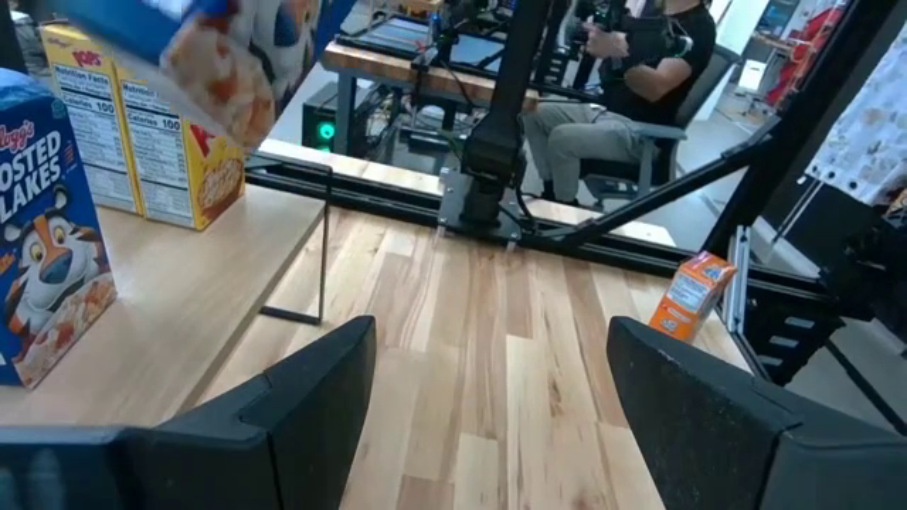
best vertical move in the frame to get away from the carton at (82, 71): down
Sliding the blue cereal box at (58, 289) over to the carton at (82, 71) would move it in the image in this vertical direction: up.
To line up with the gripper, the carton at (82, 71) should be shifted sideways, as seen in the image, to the right.
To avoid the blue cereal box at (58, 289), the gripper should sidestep right.
